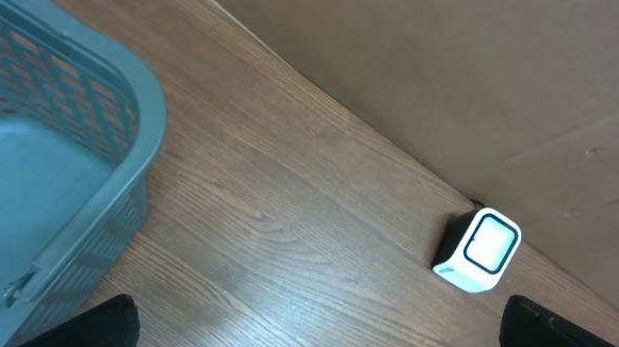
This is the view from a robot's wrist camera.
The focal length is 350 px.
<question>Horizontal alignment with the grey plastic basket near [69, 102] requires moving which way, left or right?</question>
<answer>For the grey plastic basket near [69, 102], it's left.</answer>
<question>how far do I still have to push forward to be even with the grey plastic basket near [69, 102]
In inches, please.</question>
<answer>About 11.1 in, forward only.</answer>
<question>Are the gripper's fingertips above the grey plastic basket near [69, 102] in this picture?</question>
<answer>No.</answer>
